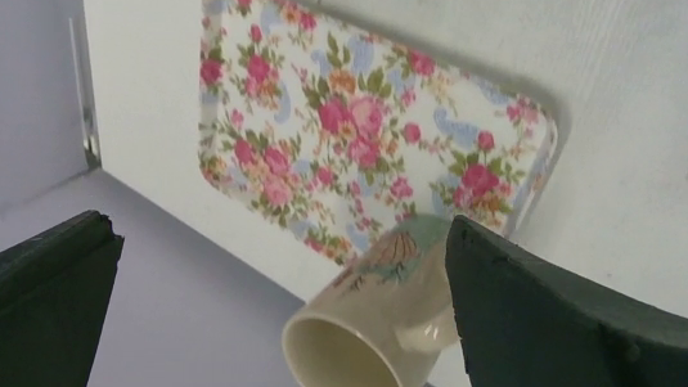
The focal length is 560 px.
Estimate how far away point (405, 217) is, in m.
0.44
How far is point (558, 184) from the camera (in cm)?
35.5
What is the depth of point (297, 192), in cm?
50.8
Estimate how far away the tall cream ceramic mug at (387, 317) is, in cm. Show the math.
True span ~ 7.9 cm
Edges: (345, 270), (432, 367)
Apparent span = sqrt((432 - 345)**2 + (367 - 270)**2) = 130 px
Depth = focal length * true span / apparent span = 560 * 7.9 / 130 = 34.0 cm
